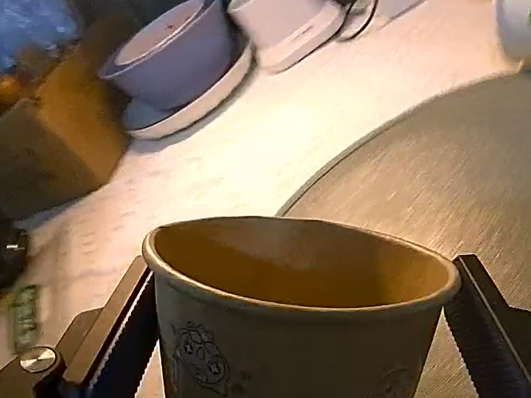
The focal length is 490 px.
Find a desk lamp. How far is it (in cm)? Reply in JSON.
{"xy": [287, 17], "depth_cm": 52.4}
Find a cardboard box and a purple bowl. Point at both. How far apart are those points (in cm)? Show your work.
Cardboard box: pixel (61, 140), depth ≈ 47.1 cm
Purple bowl: pixel (189, 53), depth ≈ 48.8 cm
Gap across the image ≈ 16.3 cm
Depth gap = 48.8 − 47.1 = 1.7 cm
Total distance = √(gap across the image² + depth gap²) = √(16.3² + 1.7²) = 16.4 cm
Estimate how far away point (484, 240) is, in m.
0.22
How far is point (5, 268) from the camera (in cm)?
43.7
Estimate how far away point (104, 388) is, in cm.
7.4
